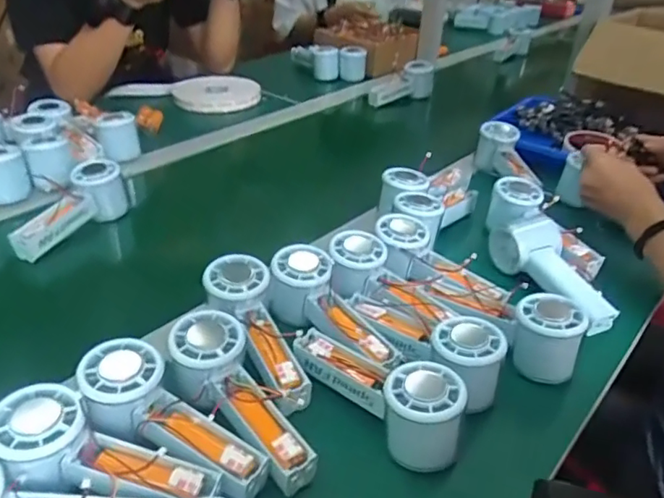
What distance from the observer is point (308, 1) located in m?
1.498

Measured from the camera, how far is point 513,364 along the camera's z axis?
47.3cm

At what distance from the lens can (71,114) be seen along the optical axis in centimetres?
82.5

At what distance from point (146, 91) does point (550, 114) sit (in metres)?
0.737

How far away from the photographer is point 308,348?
1.499 feet

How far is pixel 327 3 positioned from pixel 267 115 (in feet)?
2.188

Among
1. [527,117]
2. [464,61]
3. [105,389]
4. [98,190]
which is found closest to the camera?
[105,389]

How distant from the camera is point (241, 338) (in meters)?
0.422

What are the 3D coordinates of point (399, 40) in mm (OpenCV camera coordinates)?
(148, -455, 1190)

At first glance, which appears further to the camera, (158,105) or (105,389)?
(158,105)

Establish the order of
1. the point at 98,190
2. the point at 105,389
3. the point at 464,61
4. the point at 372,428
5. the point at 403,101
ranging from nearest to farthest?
the point at 105,389, the point at 372,428, the point at 98,190, the point at 403,101, the point at 464,61

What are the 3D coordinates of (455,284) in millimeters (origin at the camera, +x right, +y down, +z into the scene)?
(120, 34, 528)

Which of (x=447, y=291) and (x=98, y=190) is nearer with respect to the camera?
(x=447, y=291)

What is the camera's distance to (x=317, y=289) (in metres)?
0.492

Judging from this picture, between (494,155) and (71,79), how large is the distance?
27.27 inches

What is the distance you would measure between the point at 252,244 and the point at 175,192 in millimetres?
245

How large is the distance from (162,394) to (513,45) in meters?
1.307

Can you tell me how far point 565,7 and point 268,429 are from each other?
199.6cm

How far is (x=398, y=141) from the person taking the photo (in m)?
1.250

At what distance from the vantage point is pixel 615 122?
893mm

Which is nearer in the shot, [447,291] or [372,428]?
[372,428]

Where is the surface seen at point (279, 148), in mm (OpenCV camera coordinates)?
(-120, -231, 1252)

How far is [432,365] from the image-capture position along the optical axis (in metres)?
0.402
